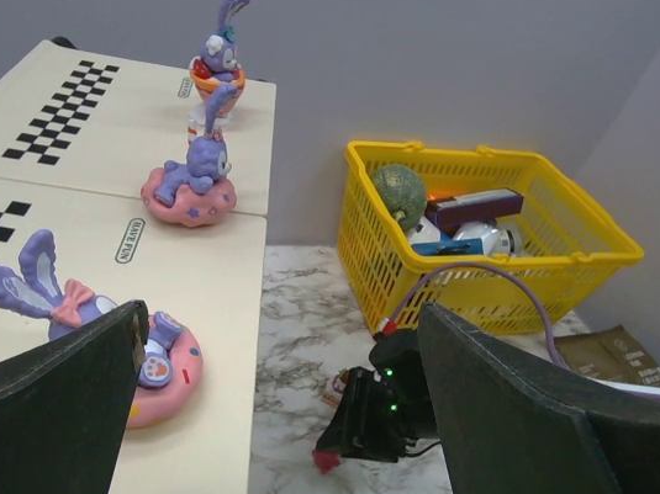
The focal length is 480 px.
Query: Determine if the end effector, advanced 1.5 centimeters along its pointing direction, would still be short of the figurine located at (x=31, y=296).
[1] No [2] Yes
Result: [2] Yes
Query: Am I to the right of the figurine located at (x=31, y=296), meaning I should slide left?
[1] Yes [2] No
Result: [1] Yes
